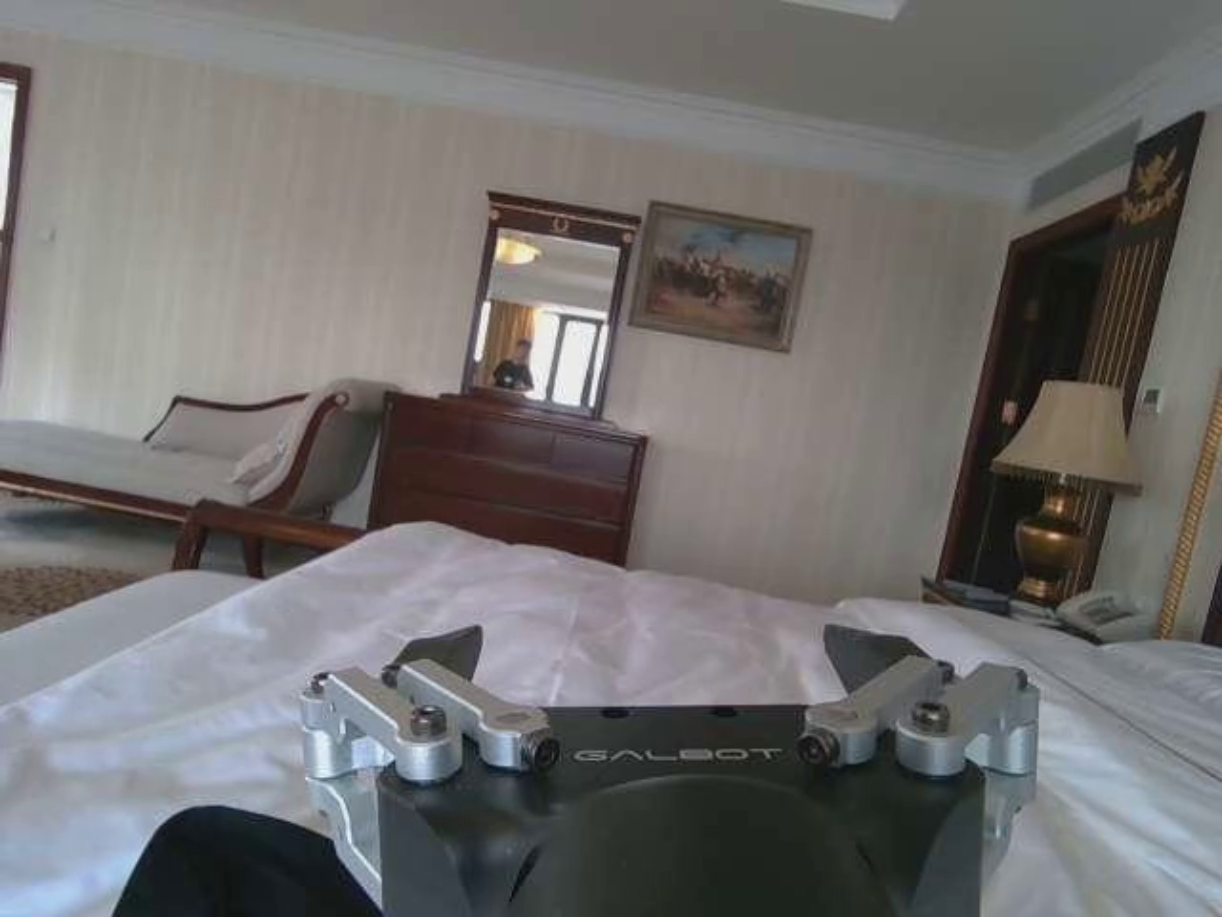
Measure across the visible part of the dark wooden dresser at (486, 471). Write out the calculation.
Physical span ≈ 110.1 cm
Endpoints: (381, 455), (634, 494)
Span in pixels = √((634 − 381)² + (494 − 455)²) = 256 px
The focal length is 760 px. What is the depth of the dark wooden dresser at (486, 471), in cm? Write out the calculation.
Distance from the camera = focal length × physical span / span in pixels = 760 × 110.1 / 256 = 326.9 cm
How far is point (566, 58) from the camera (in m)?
3.318
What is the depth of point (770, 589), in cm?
370.2
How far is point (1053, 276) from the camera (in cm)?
331.7
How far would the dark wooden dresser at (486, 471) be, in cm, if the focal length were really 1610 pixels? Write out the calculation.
Distance from the camera = focal length × physical span / span in pixels = 1610 × 110.1 / 256 = 692.4 cm
